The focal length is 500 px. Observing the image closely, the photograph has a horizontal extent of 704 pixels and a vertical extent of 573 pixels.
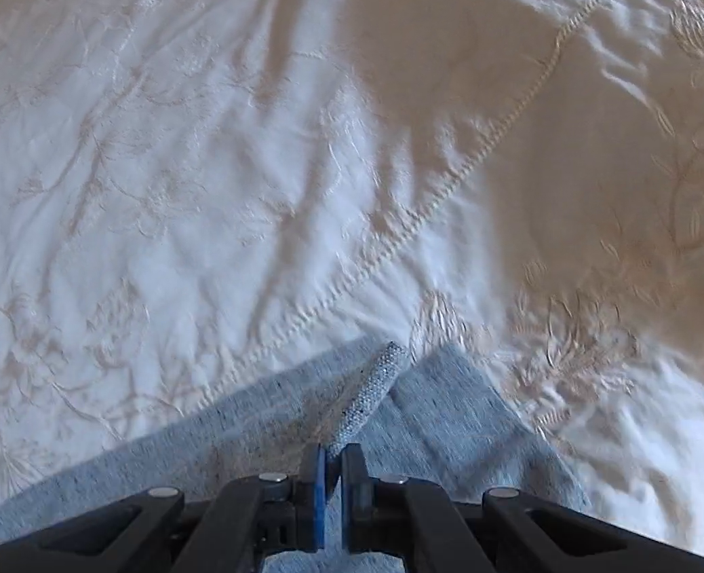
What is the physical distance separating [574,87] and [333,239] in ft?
0.62

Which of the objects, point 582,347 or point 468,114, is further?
point 468,114

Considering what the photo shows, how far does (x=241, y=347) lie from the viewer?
0.30 metres

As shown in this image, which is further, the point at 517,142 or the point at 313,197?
the point at 313,197

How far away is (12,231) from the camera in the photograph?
381 mm

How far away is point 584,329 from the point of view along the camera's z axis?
271 mm

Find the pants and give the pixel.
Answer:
(372, 390)

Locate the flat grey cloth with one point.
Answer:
(222,430)

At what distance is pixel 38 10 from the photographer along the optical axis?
0.64 metres

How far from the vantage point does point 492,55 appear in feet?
1.07

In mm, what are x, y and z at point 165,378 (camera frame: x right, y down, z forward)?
(-119, 57, 303)

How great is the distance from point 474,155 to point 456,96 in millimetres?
54

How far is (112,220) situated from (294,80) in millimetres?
188

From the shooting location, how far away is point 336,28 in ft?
1.34

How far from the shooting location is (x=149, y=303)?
330 millimetres

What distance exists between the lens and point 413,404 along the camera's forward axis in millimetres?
268

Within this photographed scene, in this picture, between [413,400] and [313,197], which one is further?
[313,197]

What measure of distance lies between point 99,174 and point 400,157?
260 millimetres

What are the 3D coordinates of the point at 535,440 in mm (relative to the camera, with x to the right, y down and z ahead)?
(99, 81, 250)
